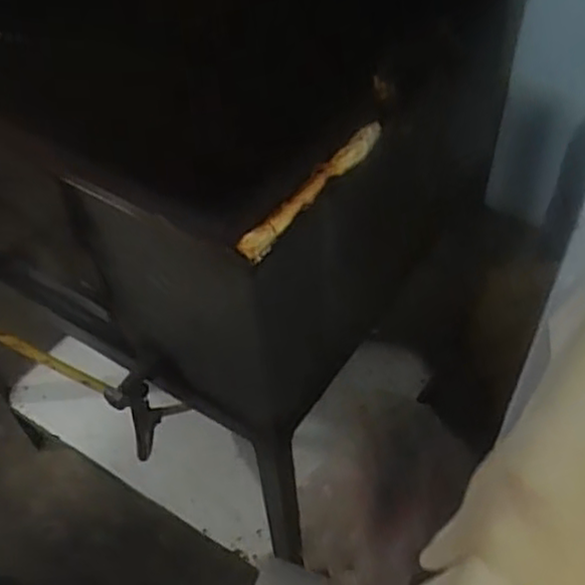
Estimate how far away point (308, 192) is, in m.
0.56
